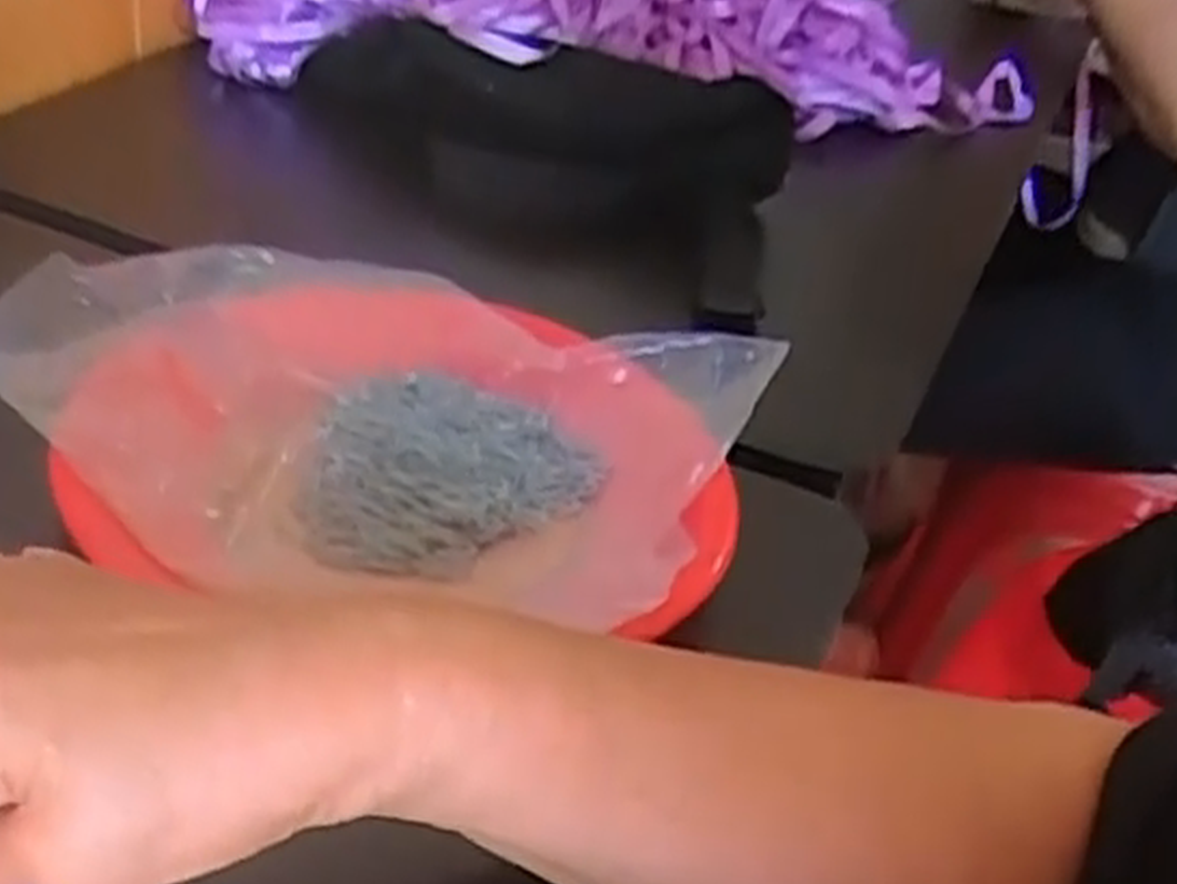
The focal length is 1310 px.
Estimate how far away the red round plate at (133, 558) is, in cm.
47.4
